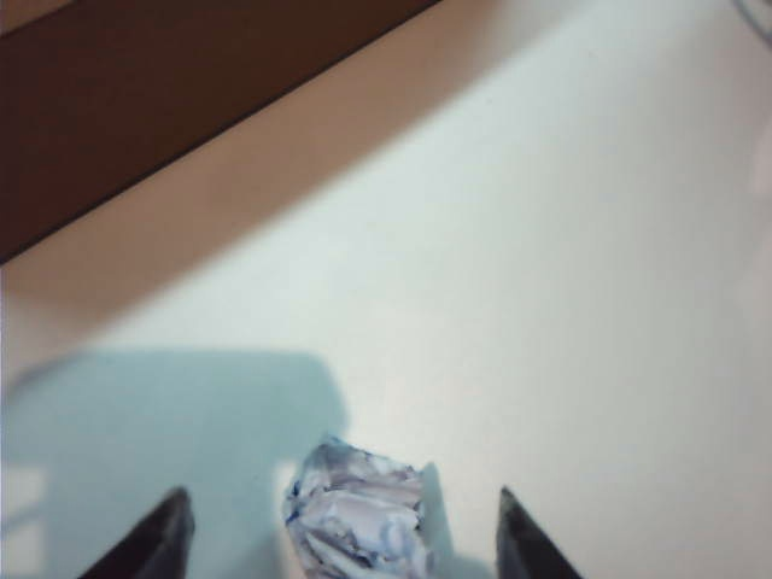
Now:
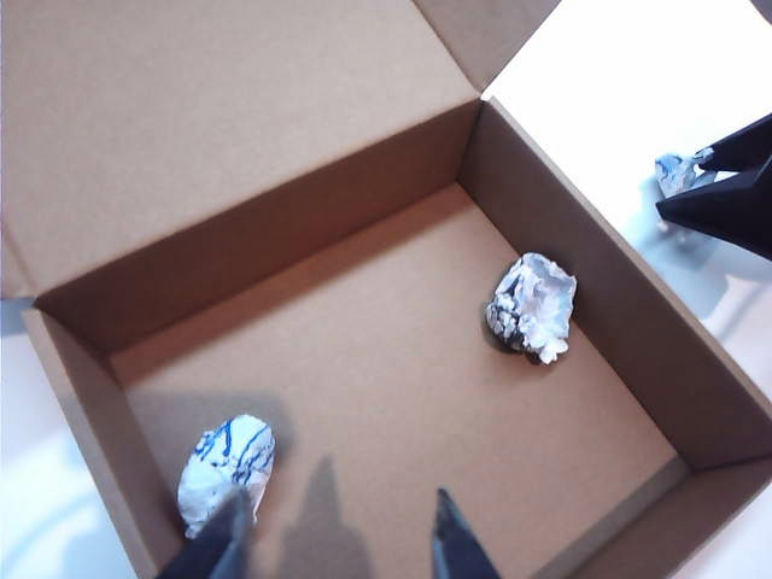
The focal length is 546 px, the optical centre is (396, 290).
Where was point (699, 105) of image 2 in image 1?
out of view
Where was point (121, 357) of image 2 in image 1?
out of view
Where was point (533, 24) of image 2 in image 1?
out of view
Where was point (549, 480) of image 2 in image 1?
out of view
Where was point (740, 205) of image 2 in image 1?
out of view
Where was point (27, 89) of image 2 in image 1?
out of view
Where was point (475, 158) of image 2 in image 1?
out of view
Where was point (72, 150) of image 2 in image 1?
out of view
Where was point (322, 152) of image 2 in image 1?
out of view
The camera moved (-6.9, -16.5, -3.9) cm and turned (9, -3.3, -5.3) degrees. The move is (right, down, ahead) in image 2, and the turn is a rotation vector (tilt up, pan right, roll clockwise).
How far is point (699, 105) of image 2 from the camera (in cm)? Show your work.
Match in image 1: out of view, so can't triangulate
Depth by eye ≈ 34.4 cm
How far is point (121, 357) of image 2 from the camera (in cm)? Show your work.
Match in image 1: out of view, so can't triangulate
Depth by eye ≈ 24.0 cm
